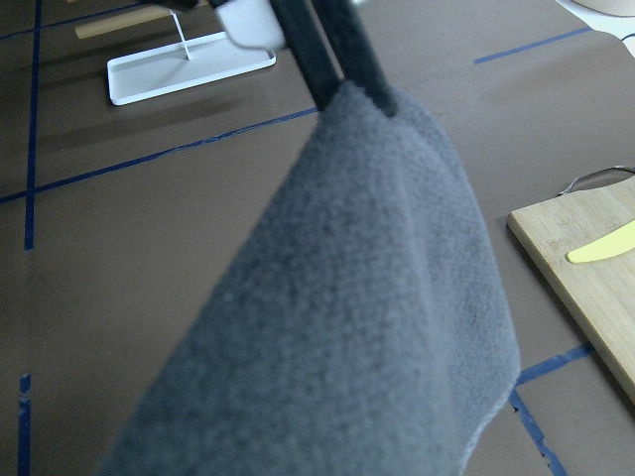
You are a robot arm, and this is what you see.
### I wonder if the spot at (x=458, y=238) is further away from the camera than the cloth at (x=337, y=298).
Yes

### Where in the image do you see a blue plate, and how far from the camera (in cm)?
Blue plate not visible

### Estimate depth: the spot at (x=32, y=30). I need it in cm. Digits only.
79

